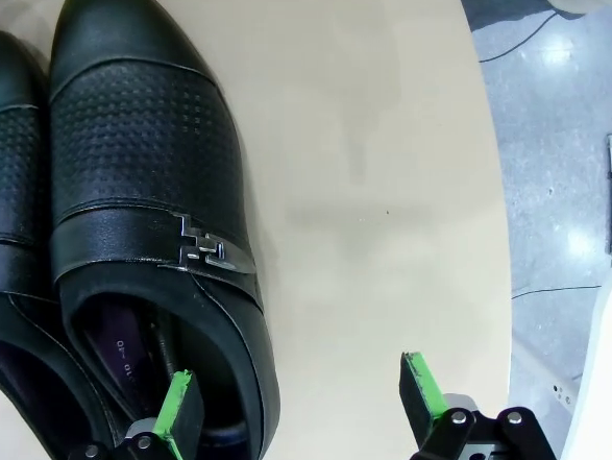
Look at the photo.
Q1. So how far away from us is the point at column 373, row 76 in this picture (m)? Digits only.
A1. 0.197

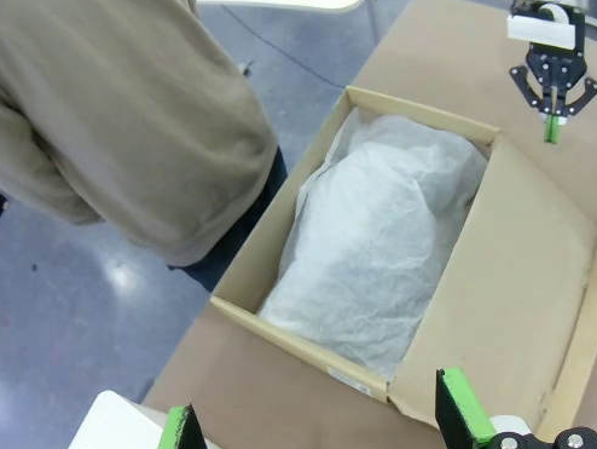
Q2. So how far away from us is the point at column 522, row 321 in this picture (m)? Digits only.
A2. 0.439

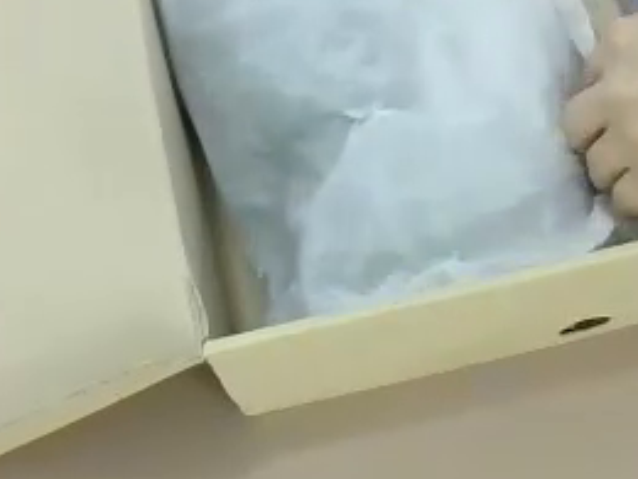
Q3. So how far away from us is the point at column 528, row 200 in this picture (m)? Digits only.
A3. 0.390

